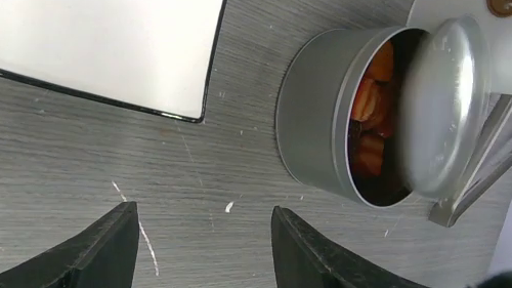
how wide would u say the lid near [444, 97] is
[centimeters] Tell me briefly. roughly 6.1cm
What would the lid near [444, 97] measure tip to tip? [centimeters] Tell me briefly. I'd put the lid near [444, 97] at 13.7cm.
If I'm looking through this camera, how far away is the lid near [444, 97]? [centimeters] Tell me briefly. It's 28.4cm away.
